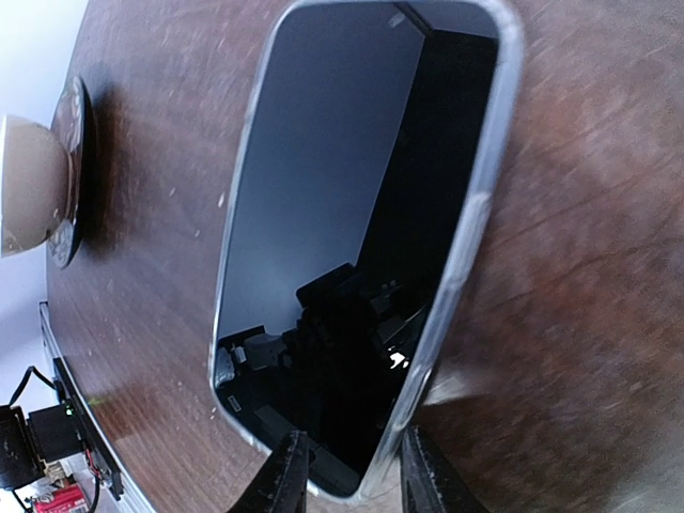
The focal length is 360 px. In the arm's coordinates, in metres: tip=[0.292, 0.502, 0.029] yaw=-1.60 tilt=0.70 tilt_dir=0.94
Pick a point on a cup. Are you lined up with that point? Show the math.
Cup: pixel (44, 162)
Spot straight below the gripper: (357, 445)
Offset right in the picture ≈ -0.241 m
Offset up in the picture ≈ 0.122 m
Picture right, in the arm's axes = (cos(yaw), sin(yaw)) = (cos(-1.60), sin(-1.60)) = (-0.029, -1.000)
Picture up, in the arm's axes = (-sin(yaw), cos(yaw)) = (1.000, -0.029)
Move = offset right × picture right + offset up × picture up = -0.241 × (-0.029, -1.000) + 0.122 × (1.000, -0.029) = (0.129, 0.237) m
Goal = tip + move = (0.292, 0.502) + (0.129, 0.237) = (0.421, 0.739) m
Length of the move = √(0.129² + 0.237²) = 0.270 m
Lined up (within 0.02 m)? 0.270 ≥ 0.02, so no
